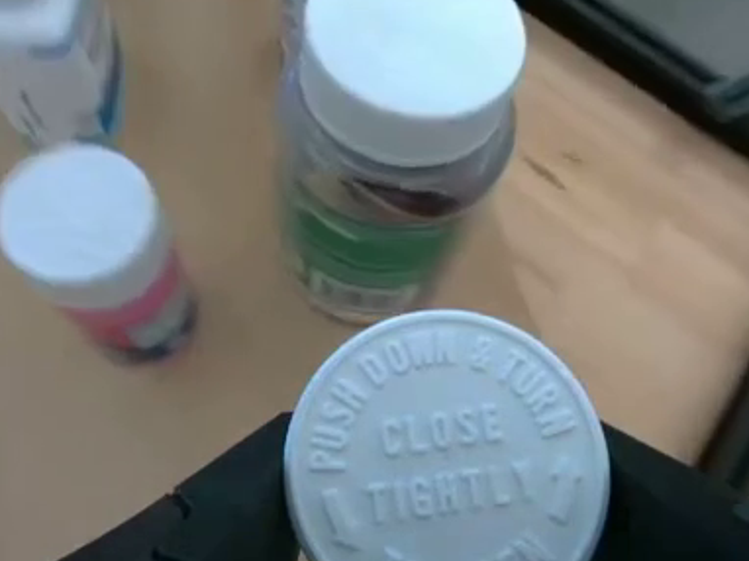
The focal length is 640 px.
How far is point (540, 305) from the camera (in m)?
0.300
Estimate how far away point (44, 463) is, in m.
0.208
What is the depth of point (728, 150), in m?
0.346
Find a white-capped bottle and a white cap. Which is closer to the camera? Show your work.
White-capped bottle: pixel (28, 22), depth ~ 18.9 cm
White cap: pixel (412, 46), depth ~ 13.5 cm
Comparison: 13.5 < 18.9
Closer to the camera: white cap
